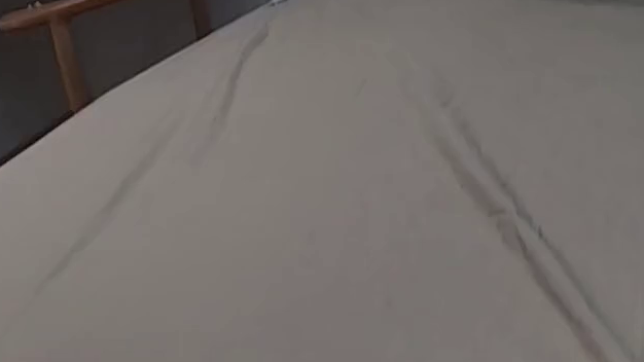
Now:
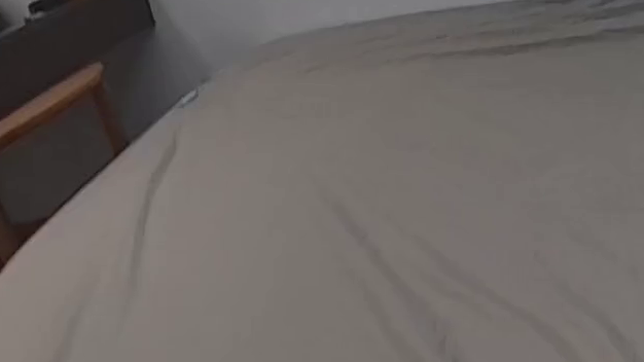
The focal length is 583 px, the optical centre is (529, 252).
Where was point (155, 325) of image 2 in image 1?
[240, 150]
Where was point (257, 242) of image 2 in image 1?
[344, 103]
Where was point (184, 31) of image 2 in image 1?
out of view
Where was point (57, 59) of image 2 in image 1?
out of view
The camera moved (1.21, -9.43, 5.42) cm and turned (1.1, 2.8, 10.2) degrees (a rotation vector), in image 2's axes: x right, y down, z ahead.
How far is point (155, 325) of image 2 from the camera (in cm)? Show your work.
Match in image 1: (240, 150)
Lens distortion: too large to triangulate
Depth: about 41.9 cm
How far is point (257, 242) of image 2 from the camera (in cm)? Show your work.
Match in image 1: (344, 103)
Lens distortion: too large to triangulate
Depth: about 50.5 cm
